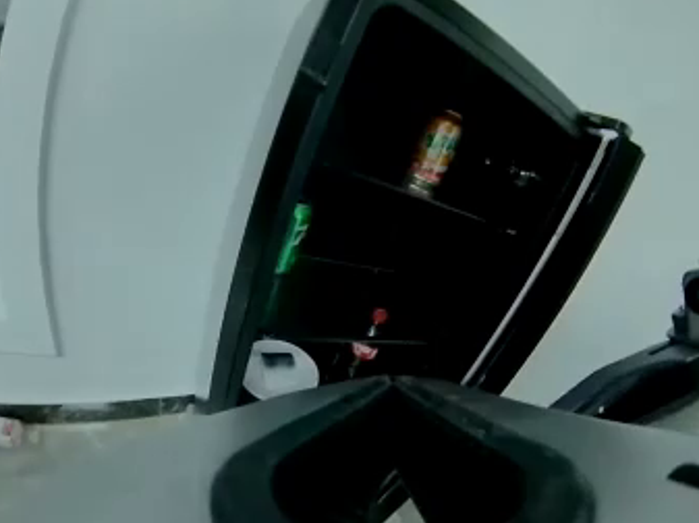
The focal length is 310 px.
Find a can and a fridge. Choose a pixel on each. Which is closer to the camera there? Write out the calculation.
Can: at (434, 156), depth ~ 44.0 cm
Fridge: at (374, 270), depth ~ 60.4 cm
Compare the depths: 44.0 < 60.4
Closer: can
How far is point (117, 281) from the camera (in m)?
0.483
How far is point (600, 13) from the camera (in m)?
0.611
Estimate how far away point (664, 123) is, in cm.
52.5
